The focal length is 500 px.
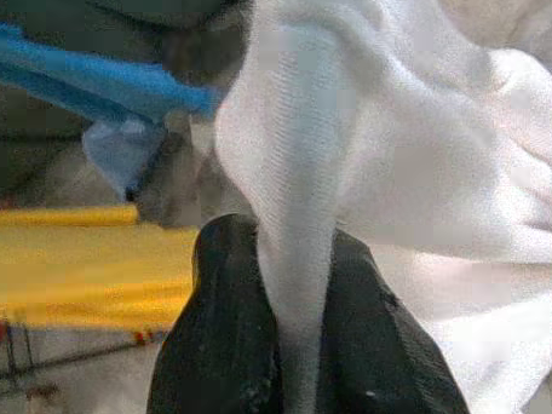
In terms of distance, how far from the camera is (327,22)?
0.212 ft

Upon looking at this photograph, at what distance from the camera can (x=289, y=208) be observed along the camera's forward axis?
2.51 inches

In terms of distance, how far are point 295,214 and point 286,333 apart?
0.64 inches

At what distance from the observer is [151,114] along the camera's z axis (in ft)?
2.564

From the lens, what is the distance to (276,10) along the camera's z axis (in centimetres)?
6.2

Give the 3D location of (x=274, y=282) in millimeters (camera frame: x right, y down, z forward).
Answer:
(0, 10, 66)

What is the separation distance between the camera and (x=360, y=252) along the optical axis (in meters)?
0.074

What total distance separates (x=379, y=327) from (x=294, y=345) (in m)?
0.012

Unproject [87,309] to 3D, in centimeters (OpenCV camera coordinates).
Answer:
(-21.4, 11.6, 54.6)

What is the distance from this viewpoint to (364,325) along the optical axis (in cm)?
6.3

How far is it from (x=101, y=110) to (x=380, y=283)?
80.7 cm

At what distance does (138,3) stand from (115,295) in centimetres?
66.6

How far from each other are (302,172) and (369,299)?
1.9 cm

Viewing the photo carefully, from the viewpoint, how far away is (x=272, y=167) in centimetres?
6.4

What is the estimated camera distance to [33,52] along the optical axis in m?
0.615

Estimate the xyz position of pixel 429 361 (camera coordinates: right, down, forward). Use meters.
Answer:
(0.019, 0.019, 0.062)

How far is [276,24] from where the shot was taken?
6.2 cm
